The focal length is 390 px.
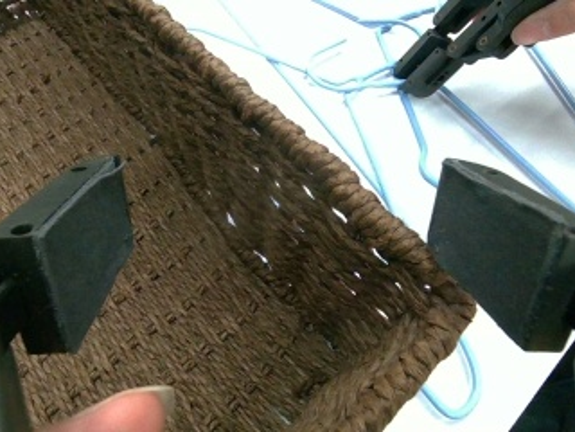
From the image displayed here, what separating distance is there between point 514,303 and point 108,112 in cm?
27.0

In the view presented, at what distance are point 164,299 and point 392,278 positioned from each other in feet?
0.44

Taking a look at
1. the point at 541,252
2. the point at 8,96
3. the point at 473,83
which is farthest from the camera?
the point at 473,83

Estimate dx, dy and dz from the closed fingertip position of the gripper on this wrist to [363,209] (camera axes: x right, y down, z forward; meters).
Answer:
(0.024, 0.003, 0.003)

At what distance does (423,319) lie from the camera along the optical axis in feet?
0.34

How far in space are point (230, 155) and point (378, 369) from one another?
102 mm

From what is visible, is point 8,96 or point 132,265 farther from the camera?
point 8,96

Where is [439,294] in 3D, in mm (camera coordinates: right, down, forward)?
(37, 19, 99)

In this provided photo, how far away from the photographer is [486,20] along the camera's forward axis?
0.796 feet

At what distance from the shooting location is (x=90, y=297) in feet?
0.26

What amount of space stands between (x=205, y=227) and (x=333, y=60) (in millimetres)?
182

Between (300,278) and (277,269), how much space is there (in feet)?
0.08

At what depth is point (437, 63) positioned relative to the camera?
10.93 inches

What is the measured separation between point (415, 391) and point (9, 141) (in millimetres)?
282

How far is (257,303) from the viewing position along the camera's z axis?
0.21 metres

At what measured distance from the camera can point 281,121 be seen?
4.85 inches

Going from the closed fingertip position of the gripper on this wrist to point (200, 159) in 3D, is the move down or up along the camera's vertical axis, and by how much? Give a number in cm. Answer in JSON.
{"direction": "up", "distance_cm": 2.5}

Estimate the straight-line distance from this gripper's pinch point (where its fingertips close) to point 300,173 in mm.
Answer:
20

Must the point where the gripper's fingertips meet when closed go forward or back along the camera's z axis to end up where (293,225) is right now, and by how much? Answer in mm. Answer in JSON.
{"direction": "forward", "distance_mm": 46}

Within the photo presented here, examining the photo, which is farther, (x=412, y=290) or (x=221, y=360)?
(x=221, y=360)

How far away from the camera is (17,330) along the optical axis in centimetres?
6.5

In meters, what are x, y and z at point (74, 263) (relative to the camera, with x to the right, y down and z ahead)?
(-0.042, 0.009, 0.073)

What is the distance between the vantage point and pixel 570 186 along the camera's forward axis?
27.9cm

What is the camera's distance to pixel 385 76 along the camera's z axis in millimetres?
314

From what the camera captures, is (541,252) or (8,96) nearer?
(541,252)

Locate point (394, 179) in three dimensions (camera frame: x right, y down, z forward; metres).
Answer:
(0.071, -0.025, 0.267)

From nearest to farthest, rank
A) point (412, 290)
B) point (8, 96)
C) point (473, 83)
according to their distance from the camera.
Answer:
point (412, 290) → point (8, 96) → point (473, 83)
